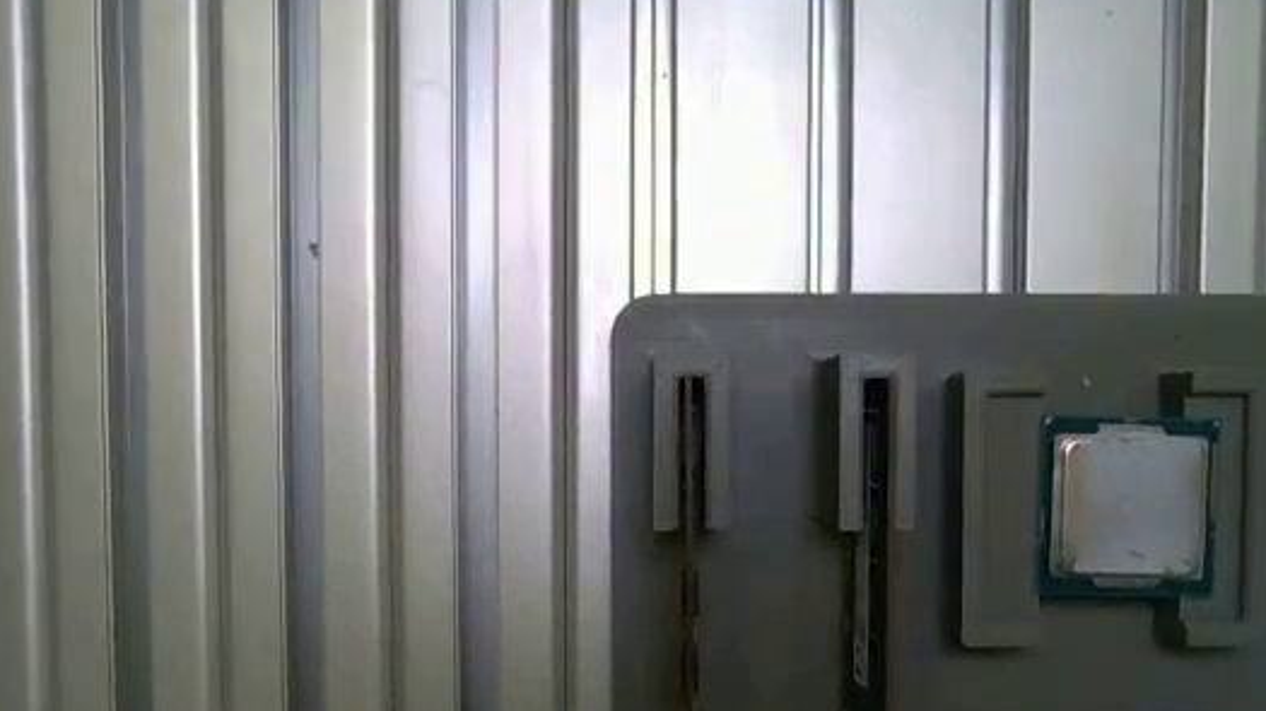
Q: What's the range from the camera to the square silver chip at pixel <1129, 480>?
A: ~0.193 m.
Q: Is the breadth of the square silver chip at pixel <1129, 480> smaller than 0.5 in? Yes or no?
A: No.
